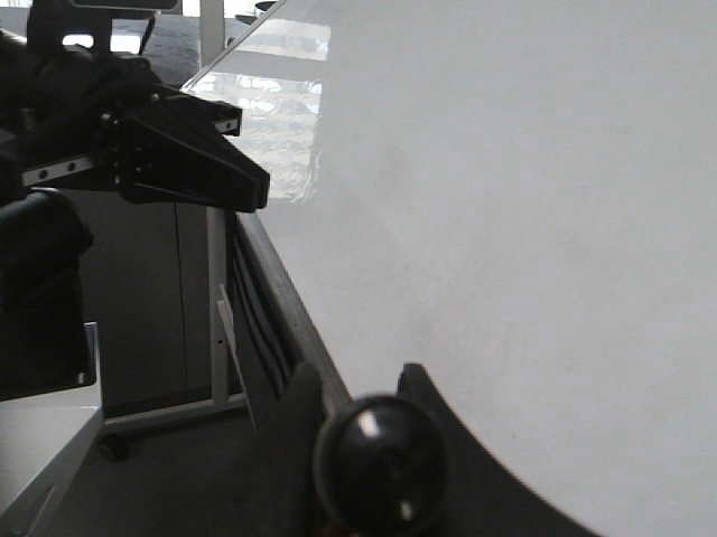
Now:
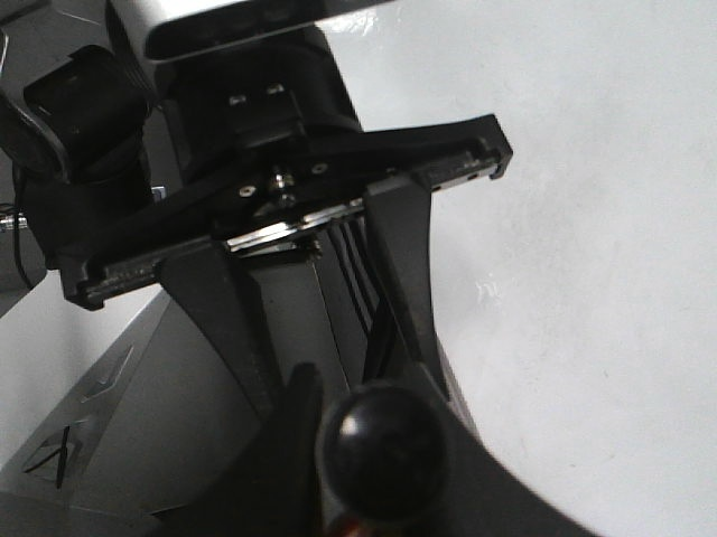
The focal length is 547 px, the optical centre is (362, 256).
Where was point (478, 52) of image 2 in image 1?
[385, 183]
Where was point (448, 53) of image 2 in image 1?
[361, 186]
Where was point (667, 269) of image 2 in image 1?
[550, 337]
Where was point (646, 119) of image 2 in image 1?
[519, 221]
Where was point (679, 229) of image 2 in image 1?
[555, 303]
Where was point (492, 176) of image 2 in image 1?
moved
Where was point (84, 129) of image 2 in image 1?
[24, 257]
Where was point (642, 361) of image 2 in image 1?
[541, 420]
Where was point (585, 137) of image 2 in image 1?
[474, 239]
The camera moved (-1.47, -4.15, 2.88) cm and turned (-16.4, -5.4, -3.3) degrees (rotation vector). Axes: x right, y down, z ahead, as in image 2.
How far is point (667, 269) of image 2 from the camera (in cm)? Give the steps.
Match in image 1: (550, 337)
Lens distortion: small
With the camera's turn undone = (550, 337) rotated by (16.4, 5.4, 3.3) degrees = (608, 192)
Shift in y = 192 - 269 = -77 px
Pixels from centre = 192 - 256 = -64 px
Depth = (focal length * move down - pixels from centre * move ahead) / shift = (547 * (-4.15) - (-64) * 2.88) / (-77) = (-2270.05 - (-184.32)) / (-77) = -2085.73 / (-77) = 27.1 cm
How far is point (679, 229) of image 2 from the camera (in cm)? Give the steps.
Match in image 1: (555, 303)
Lens distortion: small
With the camera's turn undone = (555, 303) rotated by (16.4, 5.4, 3.3) degrees = (620, 157)
Shift in y = 157 - 229 = -72 px
Pixels from centre = 157 - 256 = -99 px
Depth = (focal length * move down - pixels from centre * move ahead) / shift = (547 * (-4.15) - (-99) * 2.88) / (-72) = (-2270.05 - (-285.12)) / (-72) = -1984.93 / (-72) = 27.6 cm
